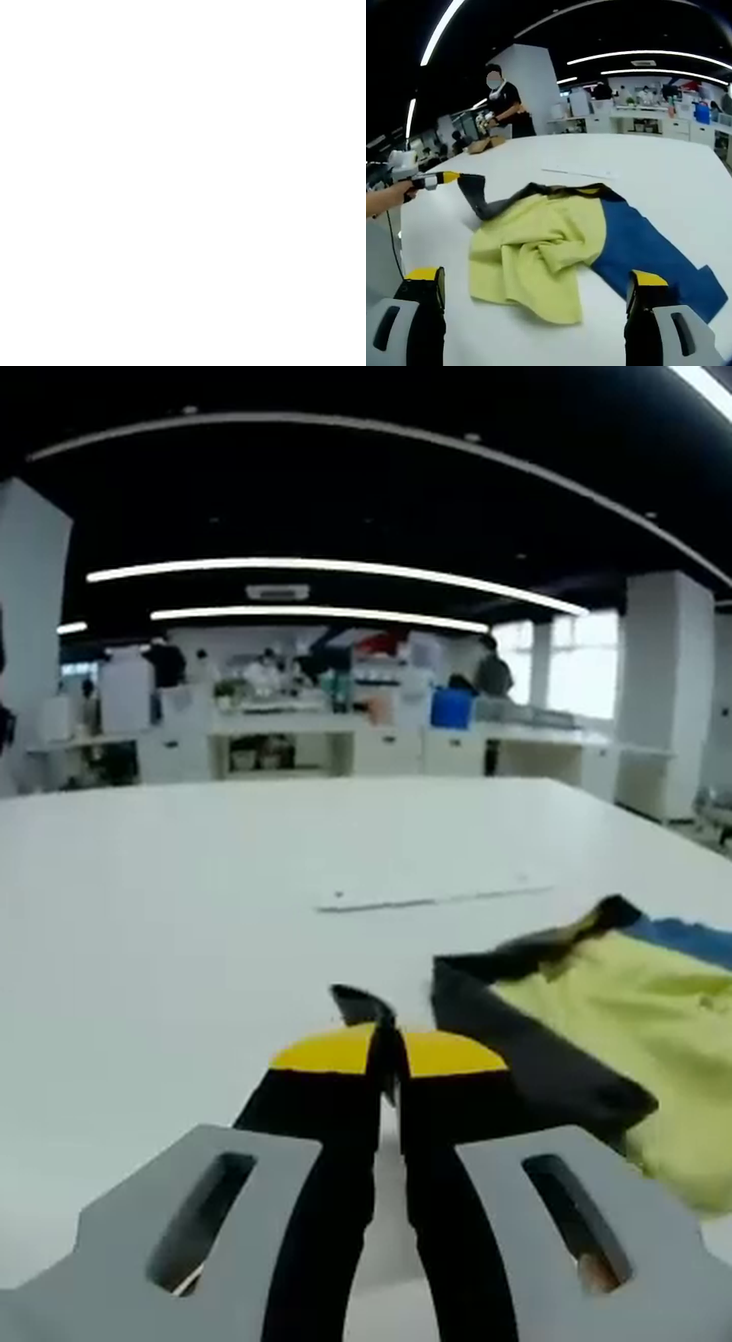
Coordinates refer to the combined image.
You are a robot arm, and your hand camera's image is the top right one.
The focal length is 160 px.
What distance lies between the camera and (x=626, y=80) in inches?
165.92

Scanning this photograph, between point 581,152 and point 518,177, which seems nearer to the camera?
point 518,177

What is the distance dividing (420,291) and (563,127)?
3.237 meters

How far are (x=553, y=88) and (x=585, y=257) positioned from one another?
145.50 inches

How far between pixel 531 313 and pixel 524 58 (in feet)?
12.082

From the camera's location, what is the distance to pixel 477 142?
1409mm

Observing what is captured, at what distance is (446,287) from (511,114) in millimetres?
1704

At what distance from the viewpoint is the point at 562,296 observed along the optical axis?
18.0 centimetres

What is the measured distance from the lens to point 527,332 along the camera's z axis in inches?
5.46

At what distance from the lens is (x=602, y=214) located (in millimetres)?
310

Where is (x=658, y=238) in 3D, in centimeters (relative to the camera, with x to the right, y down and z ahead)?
(19.1, 9.0, 22.0)

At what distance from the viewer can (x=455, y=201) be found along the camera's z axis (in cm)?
52.6

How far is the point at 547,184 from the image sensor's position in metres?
0.497

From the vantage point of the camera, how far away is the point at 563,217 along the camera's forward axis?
1.071ft

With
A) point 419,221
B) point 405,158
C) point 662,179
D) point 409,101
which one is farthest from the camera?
point 409,101

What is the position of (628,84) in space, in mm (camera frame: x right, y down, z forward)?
(2703, -3300, 4234)

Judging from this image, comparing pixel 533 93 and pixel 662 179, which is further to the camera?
pixel 533 93
